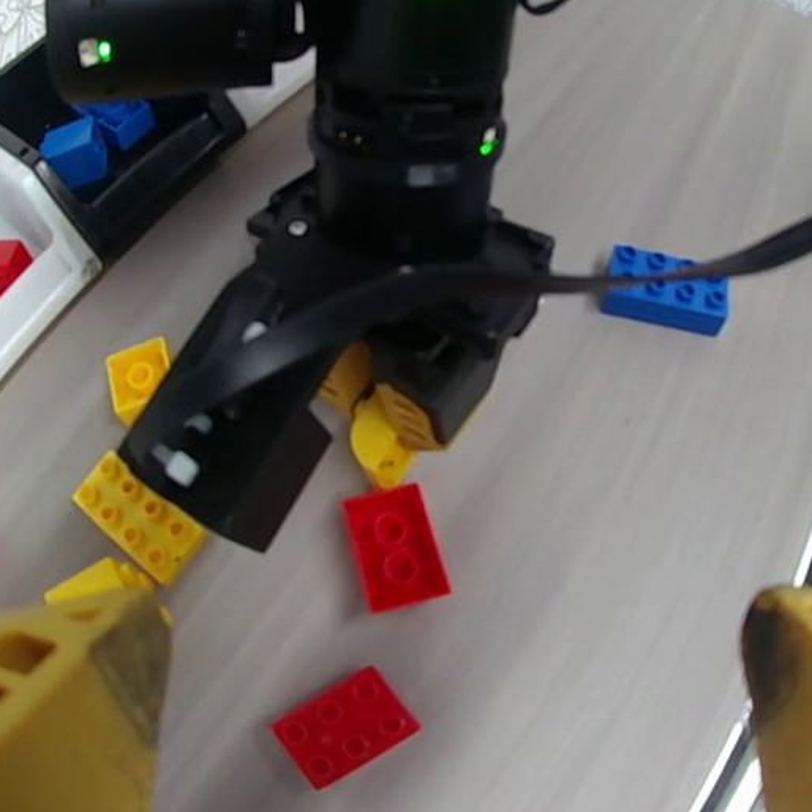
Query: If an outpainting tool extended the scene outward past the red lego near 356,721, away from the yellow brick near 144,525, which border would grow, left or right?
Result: Right
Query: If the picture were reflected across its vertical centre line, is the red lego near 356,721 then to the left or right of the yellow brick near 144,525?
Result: Left
